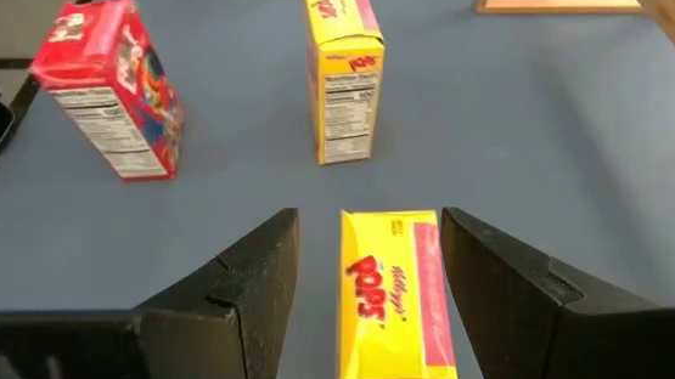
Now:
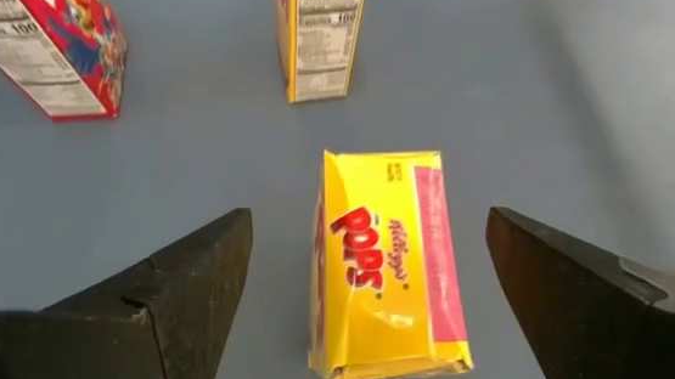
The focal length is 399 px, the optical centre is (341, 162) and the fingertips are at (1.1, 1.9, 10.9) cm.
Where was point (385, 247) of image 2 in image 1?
[387, 287]
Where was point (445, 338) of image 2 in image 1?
[436, 362]
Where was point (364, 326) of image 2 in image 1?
[370, 350]
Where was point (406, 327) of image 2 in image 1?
[404, 352]
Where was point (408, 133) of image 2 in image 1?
[423, 190]
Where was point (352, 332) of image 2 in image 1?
[361, 355]
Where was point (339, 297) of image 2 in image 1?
[351, 326]
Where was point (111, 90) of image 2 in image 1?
[171, 155]
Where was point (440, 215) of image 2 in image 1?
[434, 262]
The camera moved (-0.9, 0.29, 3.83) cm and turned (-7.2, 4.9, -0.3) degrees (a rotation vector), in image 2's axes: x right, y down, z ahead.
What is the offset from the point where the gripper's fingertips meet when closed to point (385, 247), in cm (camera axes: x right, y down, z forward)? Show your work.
Same point in image 1: (387, 287)
Lens distortion: small
Without the rotation = (387, 287) rotated by (7.2, -4.9, 0.3) degrees = (351, 233)
Parallax in x = 351 − 385 = -34 px
Pixels from centre = 351 − 341 = 10 px
Depth = (focal length × move right − pixels from centre × move ahead) / parallax = (399 × (-0.9) − 10 × 3.83) / (-34) = (-359.1 − 38.3) / (-34) = -397.4 / (-34) = 11.7 cm
Right of the camera = (x − centre x) × depth / focal length = (385 − 341) × 11.7 / 399 = 1.3 cm
Down from the camera = (y − centre y) × depth / focal length = (247 − 162) × 11.7 / 399 = 2.5 cm
Offset = (right, down, depth) − fingertips = (1.3, 2.5, 11.7) − (1.1, 1.9, 10.9) = (0.2, 0.6, 0.8) cm
Would closing now pinch that exact spot? maybe
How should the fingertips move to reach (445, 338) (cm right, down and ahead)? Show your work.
Same point in image 1: (436, 362)
Lens distortion: small
Without the rotation = (436, 362) rotated by (7.2, -4.9, 0.3) degrees = (396, 300)
Parallax in x = 396 − 445 = -49 px
Pixels from centre = 396 − 341 = 55 px
Depth = (focal length × move right − pixels from centre × move ahead) / parallax = (399 × (-0.9) − 55 × 3.83) / (-49) = (-359.1 − 210.65) / (-49) = -569.75 / (-49) = 11.6 cm
Right of the camera = (x − centre x) × depth / focal length = (445 − 341) × 11.6 / 399 = 3.0 cm
Down from the camera = (y − centre y) × depth / focal length = (338 − 162) × 11.6 / 399 = 5.1 cm
Offset = (right, down, depth) − fingertips = (3.0, 5.1, 11.6) − (1.1, 1.9, 10.9) = (1.9, 3.2, 0.7) cm
Would closing now pinch that exact spot? no
